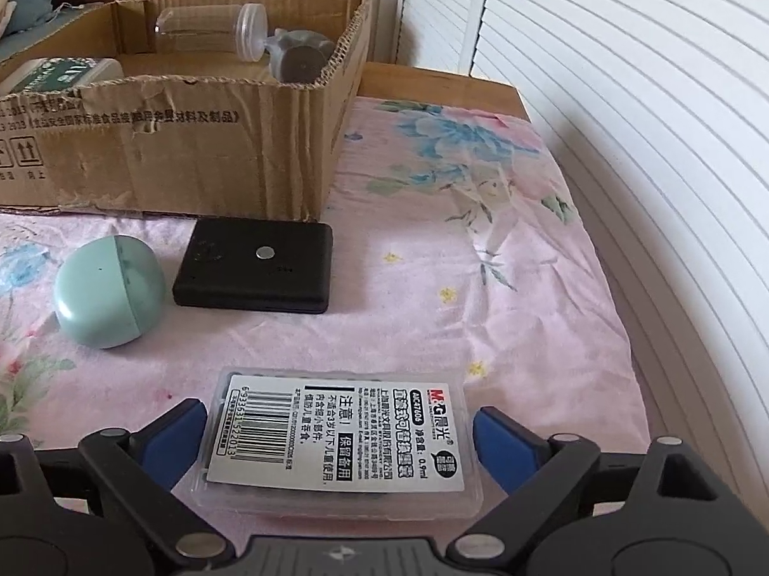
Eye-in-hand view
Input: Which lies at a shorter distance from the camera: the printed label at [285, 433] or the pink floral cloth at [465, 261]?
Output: The printed label
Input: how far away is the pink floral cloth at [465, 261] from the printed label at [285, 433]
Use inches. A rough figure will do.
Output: 5 in
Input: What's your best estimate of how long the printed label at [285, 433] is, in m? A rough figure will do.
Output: 0.07 m
